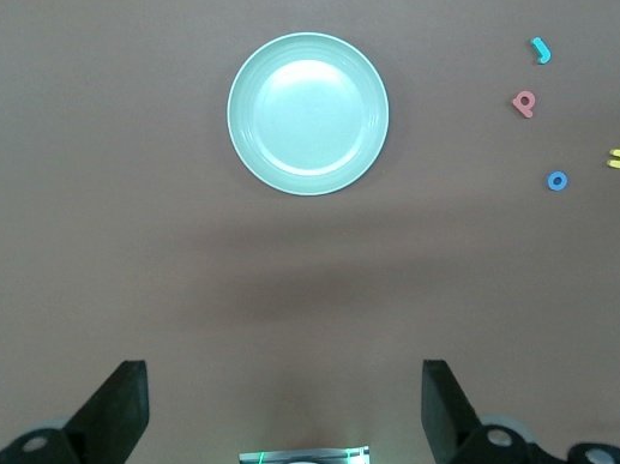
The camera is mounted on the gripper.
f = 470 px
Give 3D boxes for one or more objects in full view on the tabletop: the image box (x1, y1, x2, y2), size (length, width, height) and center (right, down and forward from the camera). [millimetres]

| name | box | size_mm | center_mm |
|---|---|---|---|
| mint green plate | [227, 32, 389, 195] | [192, 192, 22] | [-3, -145, 572] |

